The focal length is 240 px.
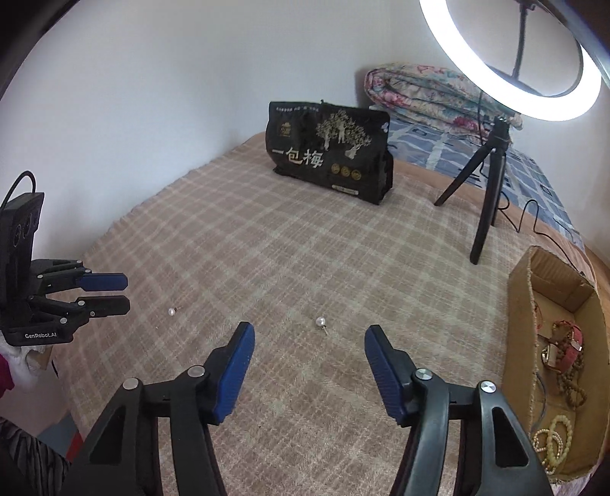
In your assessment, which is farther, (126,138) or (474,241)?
(126,138)

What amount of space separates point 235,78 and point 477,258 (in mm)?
660

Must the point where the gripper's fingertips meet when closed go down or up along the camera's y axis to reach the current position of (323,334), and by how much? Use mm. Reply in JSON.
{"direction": "down", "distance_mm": 27}

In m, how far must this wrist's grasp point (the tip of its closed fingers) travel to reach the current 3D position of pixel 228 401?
0.067

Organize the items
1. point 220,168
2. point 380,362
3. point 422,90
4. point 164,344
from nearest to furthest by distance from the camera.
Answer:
point 380,362 → point 164,344 → point 220,168 → point 422,90

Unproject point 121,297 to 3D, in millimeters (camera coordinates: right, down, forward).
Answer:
(-164, 29, 159)

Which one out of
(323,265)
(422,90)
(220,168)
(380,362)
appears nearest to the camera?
(380,362)

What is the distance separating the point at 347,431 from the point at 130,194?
0.558 m

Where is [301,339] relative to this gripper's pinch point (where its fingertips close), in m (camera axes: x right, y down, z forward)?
(-0.006, 0.031, 0.078)

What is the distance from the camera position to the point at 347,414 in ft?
0.517

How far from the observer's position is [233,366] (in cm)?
8.2

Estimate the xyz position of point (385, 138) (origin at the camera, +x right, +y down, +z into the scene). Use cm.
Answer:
(11.0, -17.7, 28.0)

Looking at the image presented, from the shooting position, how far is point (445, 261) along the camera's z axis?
26.3 centimetres

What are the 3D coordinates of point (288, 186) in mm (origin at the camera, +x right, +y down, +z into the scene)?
(-32, -141, 401)

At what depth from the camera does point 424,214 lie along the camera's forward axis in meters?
0.332

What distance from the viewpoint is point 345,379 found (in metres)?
0.179

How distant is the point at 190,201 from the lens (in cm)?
38.8

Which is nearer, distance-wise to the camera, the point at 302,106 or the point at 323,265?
the point at 323,265

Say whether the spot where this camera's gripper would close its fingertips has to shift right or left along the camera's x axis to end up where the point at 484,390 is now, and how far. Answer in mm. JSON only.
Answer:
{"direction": "right", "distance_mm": 61}

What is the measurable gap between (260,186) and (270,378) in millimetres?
333

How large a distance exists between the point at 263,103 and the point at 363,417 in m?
0.740

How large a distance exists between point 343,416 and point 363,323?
0.296 ft

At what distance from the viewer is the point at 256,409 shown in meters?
0.164

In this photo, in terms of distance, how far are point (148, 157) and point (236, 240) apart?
333mm

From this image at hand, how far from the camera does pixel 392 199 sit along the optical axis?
0.360m

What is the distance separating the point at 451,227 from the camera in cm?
31.0
